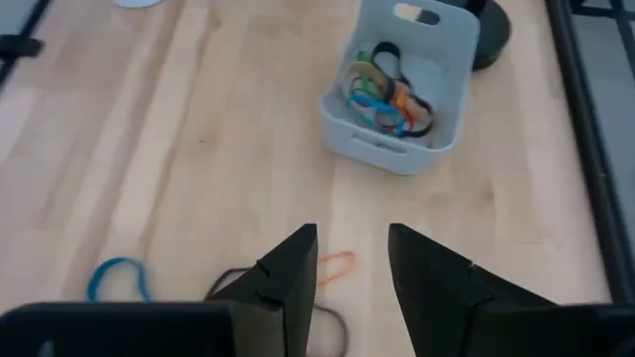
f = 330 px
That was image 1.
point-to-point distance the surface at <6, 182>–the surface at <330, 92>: 372 mm
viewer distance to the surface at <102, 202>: 353 mm
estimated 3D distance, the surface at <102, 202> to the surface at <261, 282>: 365 mm
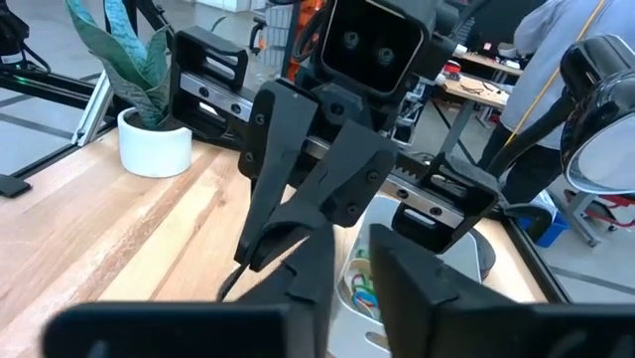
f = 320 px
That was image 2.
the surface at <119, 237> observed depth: 362 mm
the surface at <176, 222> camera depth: 404 mm
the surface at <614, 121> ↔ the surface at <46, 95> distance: 809 mm
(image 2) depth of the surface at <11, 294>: 284 mm
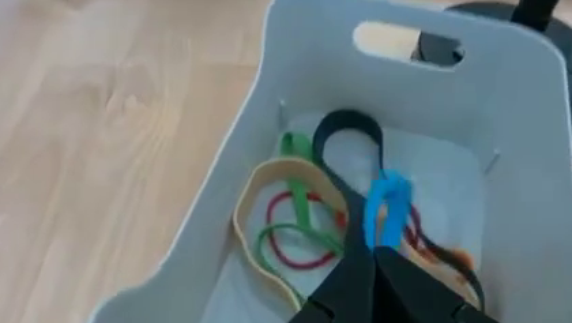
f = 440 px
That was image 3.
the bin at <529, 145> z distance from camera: 194 mm
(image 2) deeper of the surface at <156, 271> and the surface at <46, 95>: the surface at <46, 95>
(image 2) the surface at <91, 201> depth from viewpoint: 399 mm
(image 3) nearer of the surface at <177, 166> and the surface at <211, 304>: the surface at <211, 304>
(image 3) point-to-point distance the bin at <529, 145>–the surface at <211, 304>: 164 mm
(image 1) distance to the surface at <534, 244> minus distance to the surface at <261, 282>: 287 mm
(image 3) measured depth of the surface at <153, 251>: 222 mm
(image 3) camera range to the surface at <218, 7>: 347 mm
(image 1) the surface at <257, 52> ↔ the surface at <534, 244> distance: 411 mm
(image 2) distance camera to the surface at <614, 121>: 250 mm
